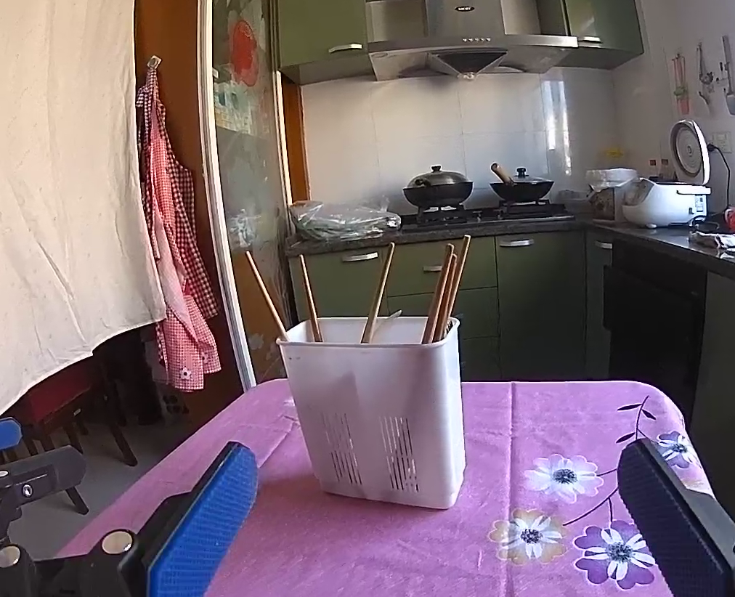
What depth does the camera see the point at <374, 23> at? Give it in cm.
209.4 cm
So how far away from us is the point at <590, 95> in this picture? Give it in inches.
81.6 in
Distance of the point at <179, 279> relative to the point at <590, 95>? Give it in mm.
2216 mm
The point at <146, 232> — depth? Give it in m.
1.240 m
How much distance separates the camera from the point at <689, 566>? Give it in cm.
5.7 cm
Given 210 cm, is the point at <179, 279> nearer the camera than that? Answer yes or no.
yes
